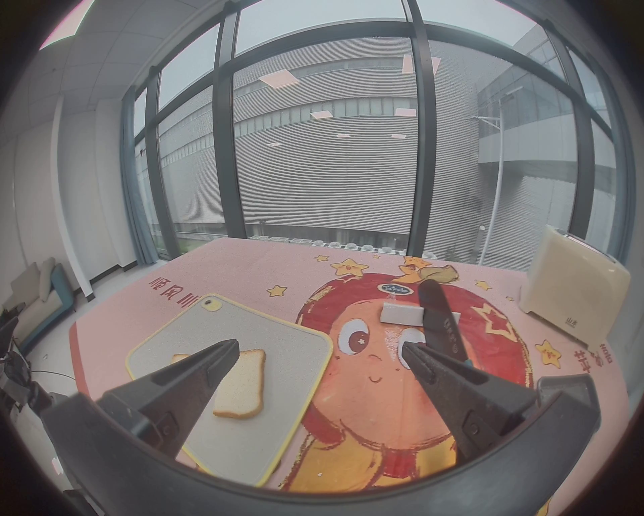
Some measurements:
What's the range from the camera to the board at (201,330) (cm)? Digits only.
22.0
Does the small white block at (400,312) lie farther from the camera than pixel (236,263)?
Nope
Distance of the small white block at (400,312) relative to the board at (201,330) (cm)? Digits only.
29.3
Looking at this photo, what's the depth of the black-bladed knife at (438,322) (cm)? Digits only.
17.2
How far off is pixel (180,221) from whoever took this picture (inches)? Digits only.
72.1
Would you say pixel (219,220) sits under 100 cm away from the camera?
Nope
